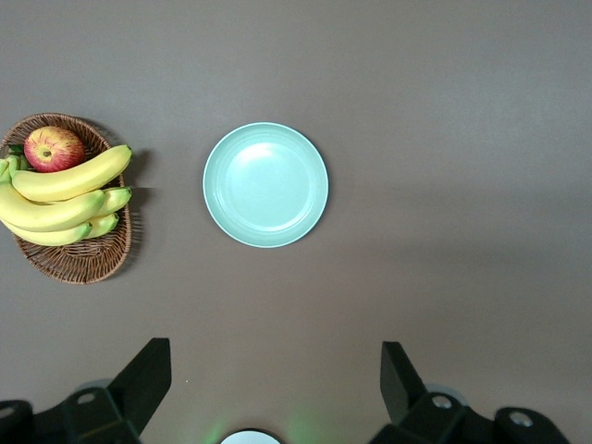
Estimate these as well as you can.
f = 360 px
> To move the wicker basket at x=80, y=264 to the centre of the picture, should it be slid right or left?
Right
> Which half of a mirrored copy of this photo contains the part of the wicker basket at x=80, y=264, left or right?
Right
